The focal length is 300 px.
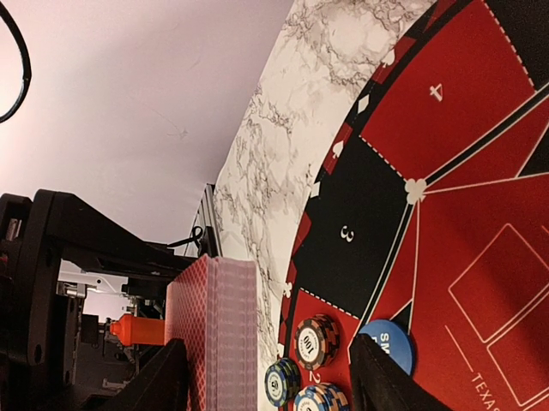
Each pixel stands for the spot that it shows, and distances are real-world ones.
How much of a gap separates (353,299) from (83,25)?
21.56 inches

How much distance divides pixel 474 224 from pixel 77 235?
0.584 ft

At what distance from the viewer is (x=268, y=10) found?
1.394ft

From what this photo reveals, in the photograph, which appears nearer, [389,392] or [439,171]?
[389,392]

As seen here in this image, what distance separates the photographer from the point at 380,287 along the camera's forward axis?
0.558 ft

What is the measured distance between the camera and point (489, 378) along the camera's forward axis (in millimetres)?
92

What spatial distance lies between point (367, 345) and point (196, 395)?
2.22 inches

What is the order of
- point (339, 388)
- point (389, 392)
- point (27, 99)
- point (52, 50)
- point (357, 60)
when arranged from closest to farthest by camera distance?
point (389, 392) → point (339, 388) → point (357, 60) → point (52, 50) → point (27, 99)

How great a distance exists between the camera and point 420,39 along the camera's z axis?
163mm

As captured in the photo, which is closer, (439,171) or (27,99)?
(439,171)

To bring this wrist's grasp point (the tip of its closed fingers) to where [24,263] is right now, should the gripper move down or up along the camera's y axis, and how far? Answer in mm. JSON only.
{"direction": "up", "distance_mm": 30}

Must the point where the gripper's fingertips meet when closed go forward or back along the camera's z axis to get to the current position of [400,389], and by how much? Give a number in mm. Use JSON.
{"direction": "back", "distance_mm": 35}

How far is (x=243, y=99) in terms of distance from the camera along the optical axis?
0.525 m

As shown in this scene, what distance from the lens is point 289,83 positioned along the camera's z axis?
0.346 metres

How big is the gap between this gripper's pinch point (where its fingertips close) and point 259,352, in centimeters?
23.3

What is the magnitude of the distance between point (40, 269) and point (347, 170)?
0.669 ft

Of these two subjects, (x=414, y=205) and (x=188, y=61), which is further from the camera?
(x=188, y=61)

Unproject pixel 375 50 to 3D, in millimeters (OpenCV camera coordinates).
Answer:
(88, -125, 210)

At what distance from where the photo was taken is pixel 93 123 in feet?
1.617

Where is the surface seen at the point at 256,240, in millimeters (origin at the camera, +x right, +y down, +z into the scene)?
(-14, 45, 355)

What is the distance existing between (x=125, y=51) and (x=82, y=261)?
0.445 m

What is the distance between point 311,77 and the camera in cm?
29.9

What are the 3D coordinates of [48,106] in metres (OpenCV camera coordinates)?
(-0.422, -0.186, 0.442)

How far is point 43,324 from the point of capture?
3.47 inches

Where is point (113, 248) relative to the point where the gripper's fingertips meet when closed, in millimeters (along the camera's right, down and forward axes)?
(-64, -33, 16)

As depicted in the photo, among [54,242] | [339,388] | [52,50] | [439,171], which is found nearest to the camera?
[54,242]

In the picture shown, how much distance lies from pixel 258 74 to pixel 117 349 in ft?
11.050
